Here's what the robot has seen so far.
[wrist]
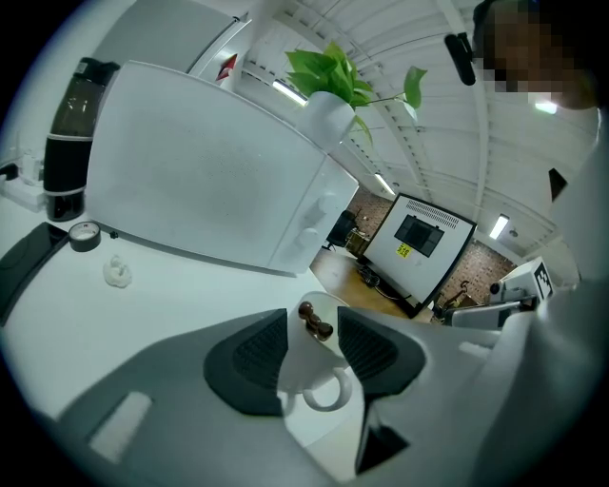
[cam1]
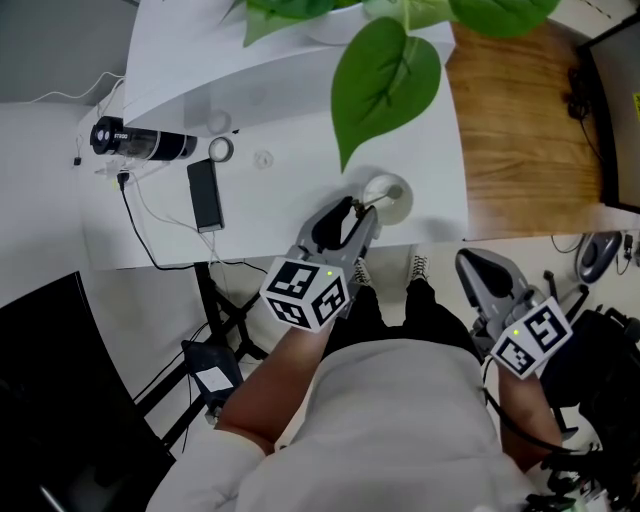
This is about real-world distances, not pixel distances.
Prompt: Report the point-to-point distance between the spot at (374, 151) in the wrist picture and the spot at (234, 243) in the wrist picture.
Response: 4123 millimetres

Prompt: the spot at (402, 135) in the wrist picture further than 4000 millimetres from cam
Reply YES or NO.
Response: NO

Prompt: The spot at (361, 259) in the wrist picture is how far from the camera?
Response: 786 millimetres

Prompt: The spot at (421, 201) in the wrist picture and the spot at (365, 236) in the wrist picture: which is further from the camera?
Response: the spot at (365, 236) in the wrist picture

